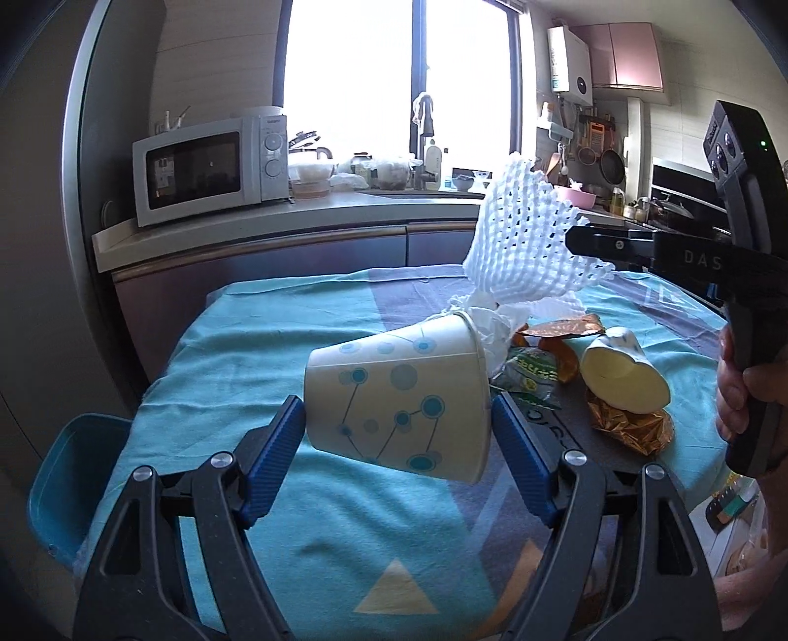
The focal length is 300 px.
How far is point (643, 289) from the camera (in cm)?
47.7
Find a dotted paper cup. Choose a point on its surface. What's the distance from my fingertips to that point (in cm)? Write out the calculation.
Where the fingertips would meet: pixel (396, 397), depth ≈ 13.1 cm
Dotted paper cup: pixel (400, 399), depth ≈ 10.3 cm
Ahead = object depth − fingertip depth = 10.3 − 13.1 = -2.8 cm
Right of the fingertips ≈ 0.1 cm
Down from the fingertips ≈ -0.7 cm
Total distance = √(ahead² + right² + down²) = √((-2.8)² + 0.1² + (-0.7)²) = 2.9 cm
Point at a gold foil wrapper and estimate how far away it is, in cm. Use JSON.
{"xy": [644, 432], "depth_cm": 17.0}
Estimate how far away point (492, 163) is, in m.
1.569
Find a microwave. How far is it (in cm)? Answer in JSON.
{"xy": [192, 170], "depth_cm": 59.8}
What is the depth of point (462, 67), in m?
1.208
